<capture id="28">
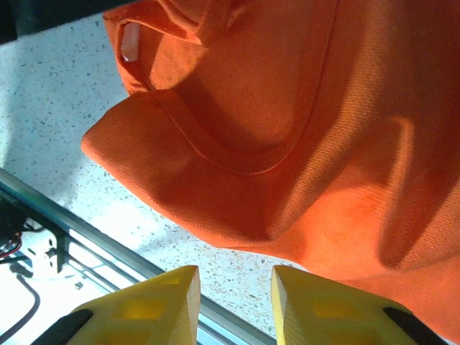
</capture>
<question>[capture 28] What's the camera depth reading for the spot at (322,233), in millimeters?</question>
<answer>Approx. 152 mm</answer>
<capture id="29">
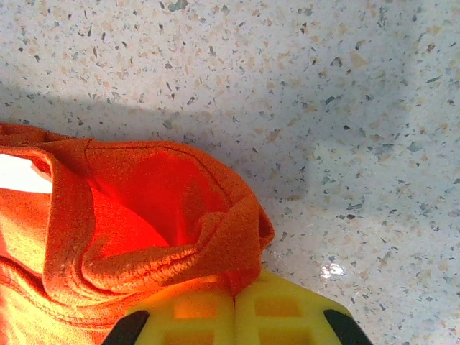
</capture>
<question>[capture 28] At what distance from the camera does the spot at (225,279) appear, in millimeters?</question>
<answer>Approx. 237 mm</answer>
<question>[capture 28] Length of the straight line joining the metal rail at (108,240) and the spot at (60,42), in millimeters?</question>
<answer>Approx. 188 mm</answer>
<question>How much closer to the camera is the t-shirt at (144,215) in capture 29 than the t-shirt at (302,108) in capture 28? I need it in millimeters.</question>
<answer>27 mm</answer>
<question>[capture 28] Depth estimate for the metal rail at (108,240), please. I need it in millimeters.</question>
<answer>Approx. 290 mm</answer>
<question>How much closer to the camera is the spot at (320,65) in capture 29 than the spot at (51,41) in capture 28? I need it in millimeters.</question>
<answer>138 mm</answer>
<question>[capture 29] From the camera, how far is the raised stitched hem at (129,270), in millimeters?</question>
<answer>Approx. 80 mm</answer>
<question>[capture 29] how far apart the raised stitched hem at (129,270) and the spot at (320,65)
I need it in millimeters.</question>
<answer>Approx. 90 mm</answer>
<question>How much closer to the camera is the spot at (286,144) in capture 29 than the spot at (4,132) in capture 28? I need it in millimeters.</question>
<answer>201 mm</answer>
